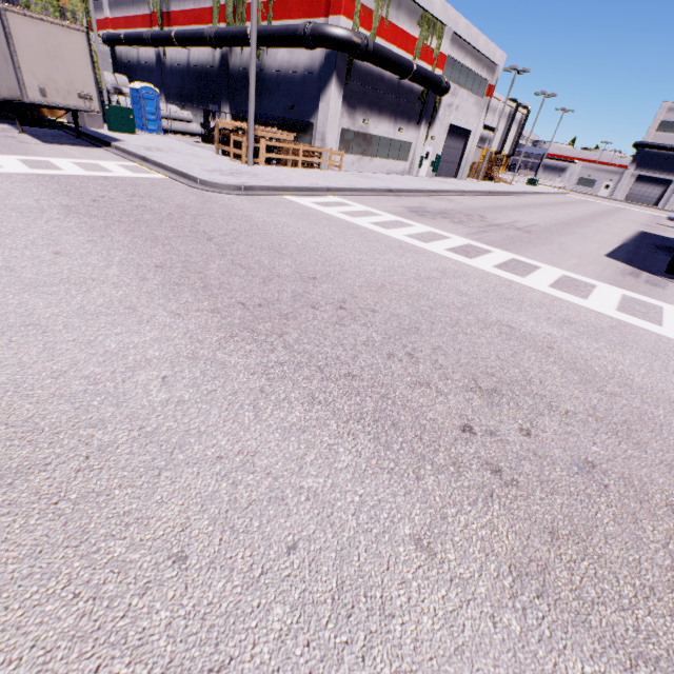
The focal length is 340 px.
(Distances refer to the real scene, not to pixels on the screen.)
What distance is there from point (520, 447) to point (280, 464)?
7.64ft

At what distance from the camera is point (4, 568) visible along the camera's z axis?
1852 mm

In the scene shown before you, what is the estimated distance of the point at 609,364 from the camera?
510 centimetres

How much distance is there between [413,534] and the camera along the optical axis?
7.81 feet

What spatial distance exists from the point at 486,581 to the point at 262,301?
13.5 feet

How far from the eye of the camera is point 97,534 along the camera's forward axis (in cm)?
206

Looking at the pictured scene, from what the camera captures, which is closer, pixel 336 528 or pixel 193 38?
pixel 336 528

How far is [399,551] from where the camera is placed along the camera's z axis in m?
2.27

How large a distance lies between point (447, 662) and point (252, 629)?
1.06m

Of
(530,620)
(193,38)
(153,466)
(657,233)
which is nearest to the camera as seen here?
(530,620)

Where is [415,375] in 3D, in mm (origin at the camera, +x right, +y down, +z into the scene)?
(943, 462, 4051)

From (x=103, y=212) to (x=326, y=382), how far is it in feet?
23.5

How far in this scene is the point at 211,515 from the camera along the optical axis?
2268mm

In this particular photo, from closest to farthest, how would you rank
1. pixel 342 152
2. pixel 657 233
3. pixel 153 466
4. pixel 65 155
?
1. pixel 153 466
2. pixel 65 155
3. pixel 342 152
4. pixel 657 233

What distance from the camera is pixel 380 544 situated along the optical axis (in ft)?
7.48

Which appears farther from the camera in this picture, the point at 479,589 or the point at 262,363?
the point at 262,363

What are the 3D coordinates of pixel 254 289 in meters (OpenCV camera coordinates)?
(-1.32, -0.76, 5.38)

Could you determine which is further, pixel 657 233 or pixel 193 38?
pixel 193 38

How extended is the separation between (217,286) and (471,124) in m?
38.3

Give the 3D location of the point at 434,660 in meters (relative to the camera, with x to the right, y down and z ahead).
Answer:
(0.52, 1.74, 1.81)

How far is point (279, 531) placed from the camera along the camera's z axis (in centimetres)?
225

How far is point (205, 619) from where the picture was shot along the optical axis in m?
1.80

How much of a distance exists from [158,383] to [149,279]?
2515mm
